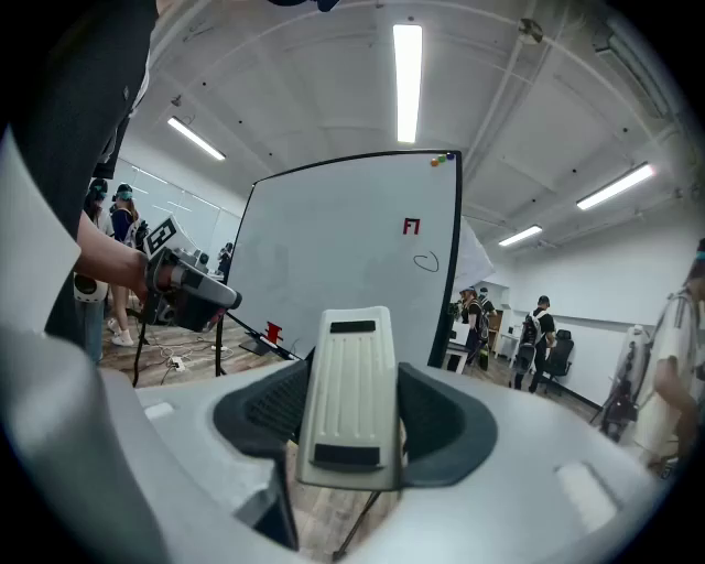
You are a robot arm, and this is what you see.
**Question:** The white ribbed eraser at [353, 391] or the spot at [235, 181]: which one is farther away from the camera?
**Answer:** The spot at [235, 181].

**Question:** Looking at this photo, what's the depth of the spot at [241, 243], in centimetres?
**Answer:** 93.1 centimetres.

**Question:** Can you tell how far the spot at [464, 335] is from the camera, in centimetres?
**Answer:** 207.8 centimetres.

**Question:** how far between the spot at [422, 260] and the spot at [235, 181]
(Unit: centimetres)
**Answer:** 551.1 centimetres.

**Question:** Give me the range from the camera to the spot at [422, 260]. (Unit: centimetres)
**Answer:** 50.0 centimetres.

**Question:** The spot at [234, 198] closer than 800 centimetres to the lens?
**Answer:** Yes.

